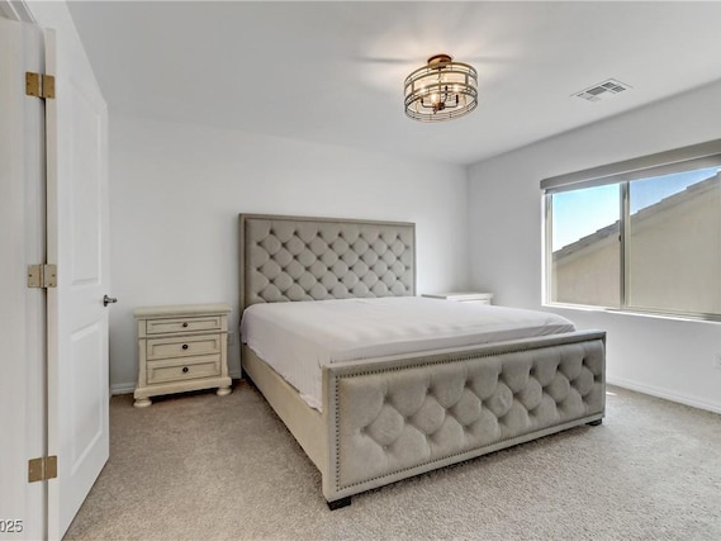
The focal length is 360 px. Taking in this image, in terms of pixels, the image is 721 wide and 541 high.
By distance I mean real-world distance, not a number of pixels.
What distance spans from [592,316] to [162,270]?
13.4 feet

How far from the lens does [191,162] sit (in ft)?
11.0

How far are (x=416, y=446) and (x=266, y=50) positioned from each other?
7.91 feet

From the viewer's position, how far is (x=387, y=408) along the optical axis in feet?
5.46

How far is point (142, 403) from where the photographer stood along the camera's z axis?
2752 millimetres

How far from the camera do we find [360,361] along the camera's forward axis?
167 cm

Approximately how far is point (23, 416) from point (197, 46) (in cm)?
209

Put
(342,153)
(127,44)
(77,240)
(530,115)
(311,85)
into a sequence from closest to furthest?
1. (77,240)
2. (127,44)
3. (311,85)
4. (530,115)
5. (342,153)

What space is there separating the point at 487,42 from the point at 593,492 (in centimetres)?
246

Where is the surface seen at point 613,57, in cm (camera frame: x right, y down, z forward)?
(162, -136, 232)

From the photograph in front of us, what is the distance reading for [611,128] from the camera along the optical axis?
3.28 meters

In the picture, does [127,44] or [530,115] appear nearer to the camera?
[127,44]

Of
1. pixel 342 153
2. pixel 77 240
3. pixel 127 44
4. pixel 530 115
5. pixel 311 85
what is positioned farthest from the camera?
pixel 342 153

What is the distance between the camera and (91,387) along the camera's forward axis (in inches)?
67.7

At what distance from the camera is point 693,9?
1.90m

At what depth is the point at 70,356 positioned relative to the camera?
1481 mm

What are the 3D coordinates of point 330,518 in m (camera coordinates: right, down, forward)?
(-0.13, 1.06, 1.53)

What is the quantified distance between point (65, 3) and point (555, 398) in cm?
343

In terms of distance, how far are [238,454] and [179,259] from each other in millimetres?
1962

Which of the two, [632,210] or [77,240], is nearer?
[77,240]

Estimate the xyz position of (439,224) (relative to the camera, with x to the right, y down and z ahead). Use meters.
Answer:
(1.03, -0.60, 4.73)

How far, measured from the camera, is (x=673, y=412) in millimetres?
2659

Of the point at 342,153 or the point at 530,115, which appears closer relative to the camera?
the point at 530,115
